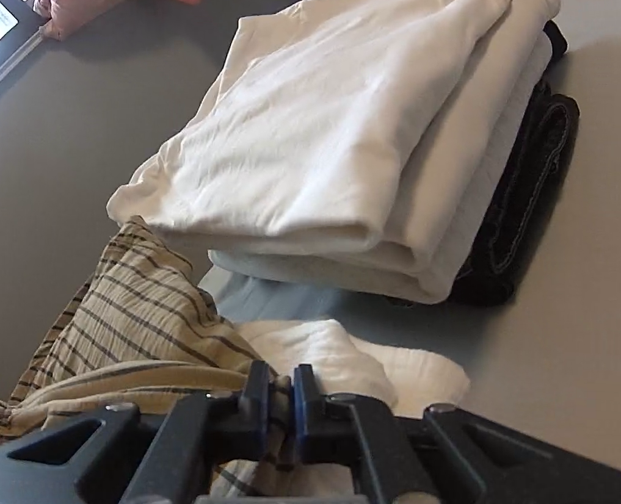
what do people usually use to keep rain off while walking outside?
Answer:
an umbrella
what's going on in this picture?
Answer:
a black gripper is reaching toward a striped tan cloth lying near a stack of folded white and dark fabric on a grey surface.
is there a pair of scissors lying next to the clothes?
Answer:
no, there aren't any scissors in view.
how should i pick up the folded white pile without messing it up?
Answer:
support it flat from underneath
Estimate the camera's range to the dark folded garment at [530, 197].
Answer:
About 10.0 inches from the camera.
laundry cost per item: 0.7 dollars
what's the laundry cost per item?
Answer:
0.7 dollars
Can you tell if the spot at [496, 0] is more than 20 inches away from the camera? Write 1 for yes and 0 for no.
Answer:
0
